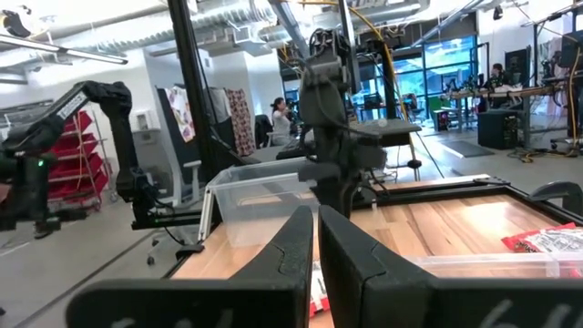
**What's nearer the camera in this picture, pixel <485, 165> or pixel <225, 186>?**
pixel <225, 186>

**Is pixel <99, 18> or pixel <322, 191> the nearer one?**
pixel <322, 191>

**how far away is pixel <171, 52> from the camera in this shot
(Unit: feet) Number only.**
17.6

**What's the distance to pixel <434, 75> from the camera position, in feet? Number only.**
18.4

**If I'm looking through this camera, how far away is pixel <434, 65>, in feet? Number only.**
18.3

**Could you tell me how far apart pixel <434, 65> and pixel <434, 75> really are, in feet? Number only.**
0.6

